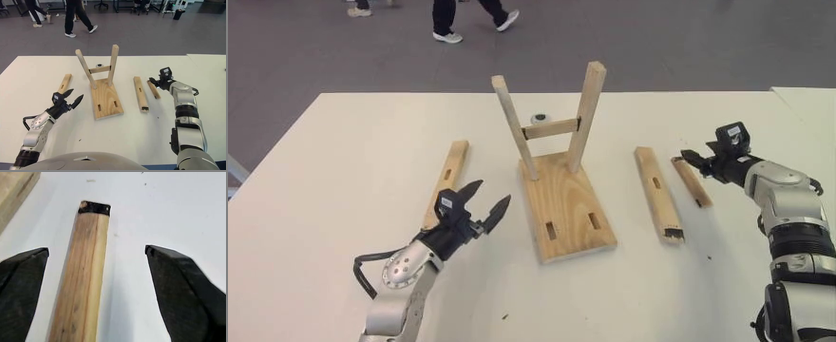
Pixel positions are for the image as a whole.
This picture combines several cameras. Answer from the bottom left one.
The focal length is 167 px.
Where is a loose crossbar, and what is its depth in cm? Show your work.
Position in the image: (80, 296)
Opposite edges: (62, 275), (102, 280)
Size in pixels = √((102 − 62)² + (280 − 275)²) = 40 px
Real size ≈ 2.7 cm
Depth = focal length × real size ÷ size in pixels = 167 × 2.7 ÷ 40 = 11.3 cm
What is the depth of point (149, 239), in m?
0.150
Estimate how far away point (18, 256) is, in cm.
8.0
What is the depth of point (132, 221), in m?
0.153
